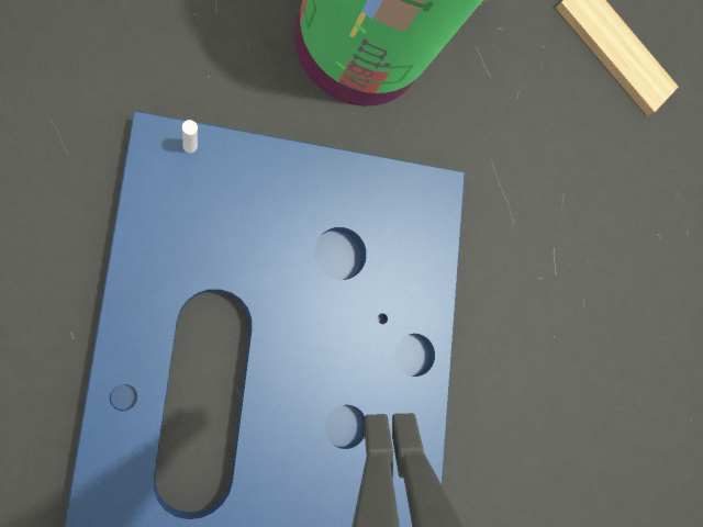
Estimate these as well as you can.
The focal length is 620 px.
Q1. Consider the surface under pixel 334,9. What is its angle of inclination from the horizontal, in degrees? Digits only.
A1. 90

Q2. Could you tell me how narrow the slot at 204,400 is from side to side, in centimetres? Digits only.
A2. 3

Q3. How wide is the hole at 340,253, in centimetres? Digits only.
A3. 2

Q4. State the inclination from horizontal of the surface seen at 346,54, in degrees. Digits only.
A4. 90

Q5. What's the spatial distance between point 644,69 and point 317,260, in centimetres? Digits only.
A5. 20

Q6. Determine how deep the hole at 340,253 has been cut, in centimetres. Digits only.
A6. 1

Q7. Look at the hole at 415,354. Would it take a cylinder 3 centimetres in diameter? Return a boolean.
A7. false

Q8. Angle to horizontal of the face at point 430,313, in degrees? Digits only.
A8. 0

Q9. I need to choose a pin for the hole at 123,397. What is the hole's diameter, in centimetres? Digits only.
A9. 1

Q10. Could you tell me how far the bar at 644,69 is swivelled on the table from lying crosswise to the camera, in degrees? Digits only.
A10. 46

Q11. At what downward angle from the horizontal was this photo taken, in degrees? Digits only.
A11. 74

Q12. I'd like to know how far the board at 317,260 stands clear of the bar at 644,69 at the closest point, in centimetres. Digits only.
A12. 11

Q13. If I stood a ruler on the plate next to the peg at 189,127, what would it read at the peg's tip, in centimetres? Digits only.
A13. 2

